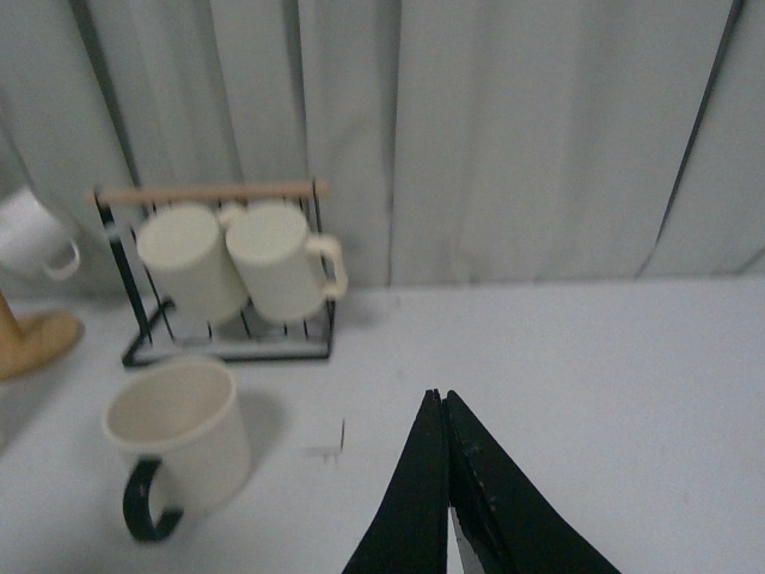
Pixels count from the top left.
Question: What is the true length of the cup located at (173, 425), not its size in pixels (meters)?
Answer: ~0.119 meters

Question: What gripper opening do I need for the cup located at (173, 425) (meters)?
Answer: ~0.081 meters

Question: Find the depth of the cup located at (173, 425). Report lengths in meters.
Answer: ~0.406 meters

